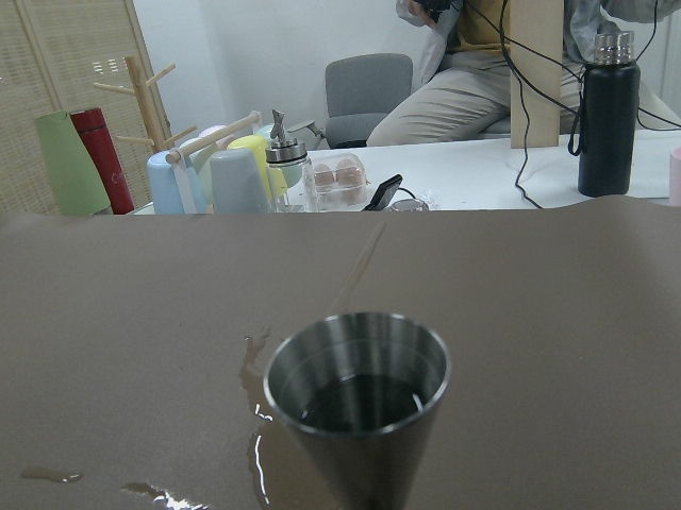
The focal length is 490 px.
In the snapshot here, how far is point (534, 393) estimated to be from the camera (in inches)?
10.50

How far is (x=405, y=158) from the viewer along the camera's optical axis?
3.566ft

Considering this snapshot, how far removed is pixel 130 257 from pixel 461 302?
0.352 m

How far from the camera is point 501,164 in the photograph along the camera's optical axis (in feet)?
3.120

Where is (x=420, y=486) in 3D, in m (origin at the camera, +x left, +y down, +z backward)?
(-0.036, 0.104, -0.226)

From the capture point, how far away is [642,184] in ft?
2.525

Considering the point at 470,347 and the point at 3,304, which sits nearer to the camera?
the point at 470,347

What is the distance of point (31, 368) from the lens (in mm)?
359

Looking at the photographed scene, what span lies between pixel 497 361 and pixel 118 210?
715mm

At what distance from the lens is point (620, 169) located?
0.720 meters

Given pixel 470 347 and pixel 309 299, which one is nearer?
pixel 470 347

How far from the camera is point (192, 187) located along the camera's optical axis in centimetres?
65.8

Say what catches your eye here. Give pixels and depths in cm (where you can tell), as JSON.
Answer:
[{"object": "small steel cone-shaped jigger", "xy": [368, 468], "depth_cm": 12.3}, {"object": "clear wine", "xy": [356, 404]}]

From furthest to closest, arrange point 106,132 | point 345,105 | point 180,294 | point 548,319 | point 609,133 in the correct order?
point 345,105
point 106,132
point 609,133
point 180,294
point 548,319

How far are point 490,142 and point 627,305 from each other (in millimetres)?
847

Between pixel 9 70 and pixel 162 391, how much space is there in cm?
140.1

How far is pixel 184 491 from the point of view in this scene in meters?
0.241

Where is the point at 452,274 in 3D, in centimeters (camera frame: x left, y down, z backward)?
(-8.9, 1.3, -39.4)
